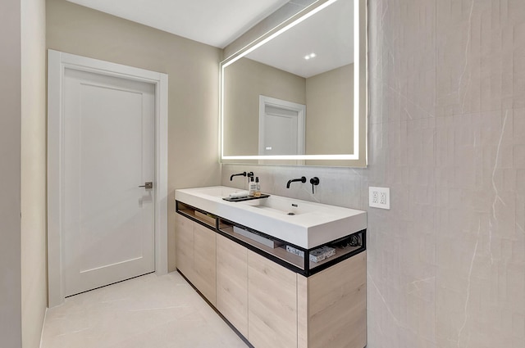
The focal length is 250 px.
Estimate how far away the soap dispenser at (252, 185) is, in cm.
221.9
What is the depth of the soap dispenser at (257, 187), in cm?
222.3
